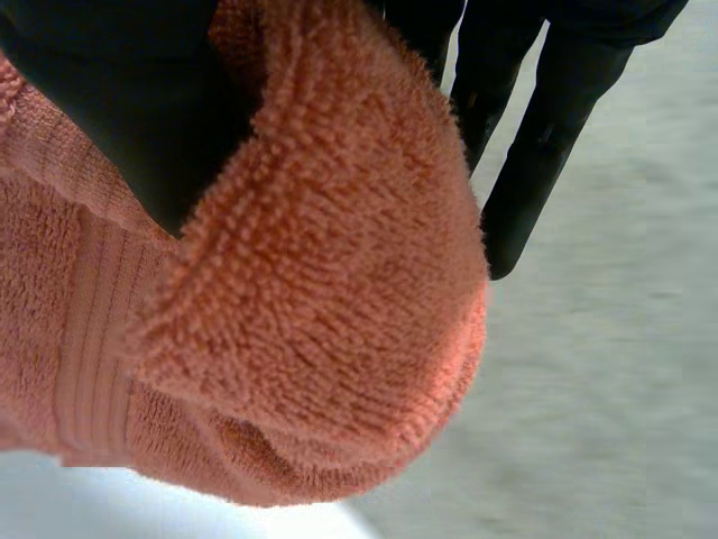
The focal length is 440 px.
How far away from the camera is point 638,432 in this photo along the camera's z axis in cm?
50.2

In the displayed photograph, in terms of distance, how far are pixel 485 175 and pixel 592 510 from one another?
1.372 feet

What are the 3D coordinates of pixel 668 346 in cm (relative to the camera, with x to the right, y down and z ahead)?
(36.7, 9.4, 51.3)

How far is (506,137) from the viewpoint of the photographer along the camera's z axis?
59.0 cm

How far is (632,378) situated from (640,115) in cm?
33.4

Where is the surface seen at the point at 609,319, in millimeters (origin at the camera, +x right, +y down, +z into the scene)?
(306, 65, 528)

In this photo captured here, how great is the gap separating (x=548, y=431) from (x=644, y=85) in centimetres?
45.9

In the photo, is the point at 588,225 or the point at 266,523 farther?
the point at 588,225

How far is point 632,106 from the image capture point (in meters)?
0.57

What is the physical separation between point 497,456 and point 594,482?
0.355ft

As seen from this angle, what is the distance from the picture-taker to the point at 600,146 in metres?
0.57

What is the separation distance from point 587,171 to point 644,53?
18.0cm

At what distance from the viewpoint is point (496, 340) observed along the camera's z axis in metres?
0.55

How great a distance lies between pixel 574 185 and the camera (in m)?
0.56

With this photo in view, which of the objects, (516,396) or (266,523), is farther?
(516,396)

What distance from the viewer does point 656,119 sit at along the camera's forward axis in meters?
0.56

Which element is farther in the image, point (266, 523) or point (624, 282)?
point (624, 282)

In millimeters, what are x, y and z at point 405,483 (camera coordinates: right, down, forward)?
(61, 264, 534)

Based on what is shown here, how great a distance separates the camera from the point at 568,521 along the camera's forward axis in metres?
0.50

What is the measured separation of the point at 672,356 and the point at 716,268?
118mm

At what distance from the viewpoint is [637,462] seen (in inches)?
19.57
